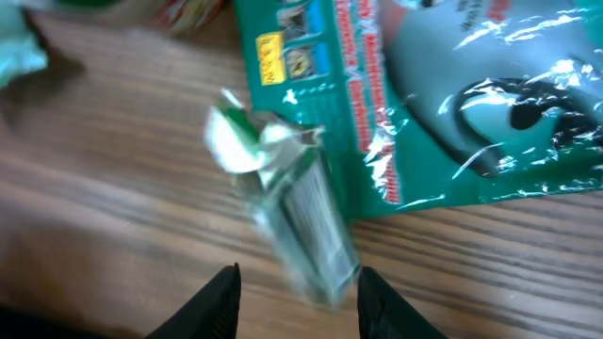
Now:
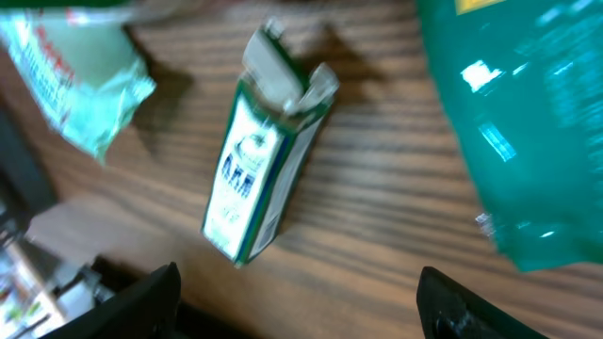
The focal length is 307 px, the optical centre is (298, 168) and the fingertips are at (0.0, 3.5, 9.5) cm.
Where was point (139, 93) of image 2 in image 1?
[29, 64]
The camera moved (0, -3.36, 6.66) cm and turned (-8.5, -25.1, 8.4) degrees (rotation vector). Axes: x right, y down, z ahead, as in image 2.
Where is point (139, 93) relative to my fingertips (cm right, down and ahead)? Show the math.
Same point in image 1: (29, 64)
Lens distortion: small
Corrected for the turn = (29, 64) rotated by (8.5, 25.1, -8.4) degrees = (191, 66)
Disparity in x = 191 - 139 = 52 px
Pixels from centre = 191 - 298 = -107 px
Depth = (focal length * move right - pixels from centre * move ahead) / disparity = (307 * 0 - (-107) * 6.66) / 52 = (0 - (-712.62)) / 52 = 712.62 / 52 = 13.7 cm
Right of the camera = (x - centre x) * depth / focal length = (139 - 298) * 13.7 / 307 = -7.1 cm
Down from the camera = (y - centre y) * depth / focal length = (93 - 168) * 13.7 / 307 = -3.3 cm
Offset = (right, down, depth) - fingertips = (-7.1, -3.3, 13.7) - (0.0, 3.5, 9.5) = (-7.1, -6.8, 4.2) cm
Is that point where the fingertips would close? no
